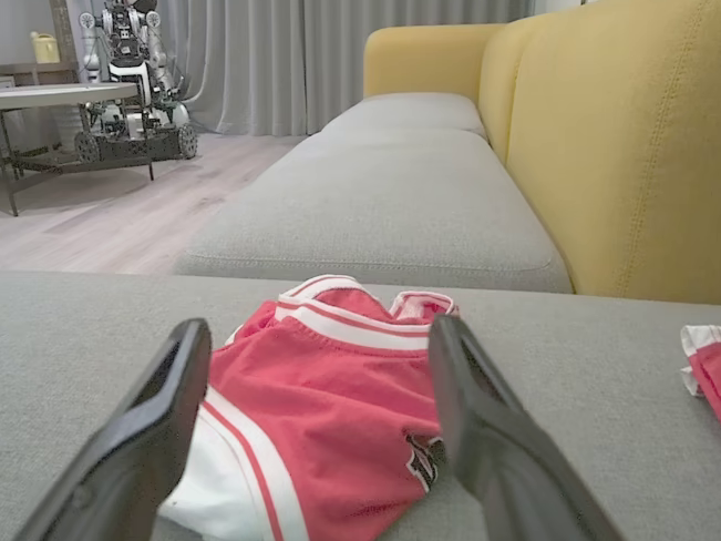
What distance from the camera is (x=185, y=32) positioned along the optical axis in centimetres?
367.9

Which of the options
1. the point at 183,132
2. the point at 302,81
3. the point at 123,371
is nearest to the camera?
the point at 123,371

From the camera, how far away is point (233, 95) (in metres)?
3.81

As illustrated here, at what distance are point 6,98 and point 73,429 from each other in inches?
81.27

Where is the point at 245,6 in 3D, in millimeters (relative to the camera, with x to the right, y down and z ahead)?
(-754, -1756, 3554)

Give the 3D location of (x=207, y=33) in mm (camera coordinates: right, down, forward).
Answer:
(-1039, -1625, 3666)

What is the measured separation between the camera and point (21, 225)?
1.97 meters

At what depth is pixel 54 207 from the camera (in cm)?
217.0

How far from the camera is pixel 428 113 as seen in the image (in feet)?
6.35

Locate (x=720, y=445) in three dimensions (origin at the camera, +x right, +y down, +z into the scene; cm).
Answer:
(20.7, 10.0, 33.9)

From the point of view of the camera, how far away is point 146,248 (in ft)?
5.70

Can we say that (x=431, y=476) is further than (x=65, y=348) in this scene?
No

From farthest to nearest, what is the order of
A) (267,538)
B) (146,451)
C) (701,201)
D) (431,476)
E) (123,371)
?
(701,201) → (123,371) → (431,476) → (267,538) → (146,451)

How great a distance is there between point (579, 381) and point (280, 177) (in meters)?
0.79

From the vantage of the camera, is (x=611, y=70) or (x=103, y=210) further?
(x=103, y=210)

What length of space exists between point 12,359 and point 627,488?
1.389 feet

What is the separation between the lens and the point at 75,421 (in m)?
0.34

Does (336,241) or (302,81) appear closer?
(336,241)

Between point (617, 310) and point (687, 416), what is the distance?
15.0 cm

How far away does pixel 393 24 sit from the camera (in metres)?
3.49

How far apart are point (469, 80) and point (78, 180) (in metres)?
1.97

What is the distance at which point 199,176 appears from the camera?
104.23 inches

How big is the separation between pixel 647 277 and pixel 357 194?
437 mm
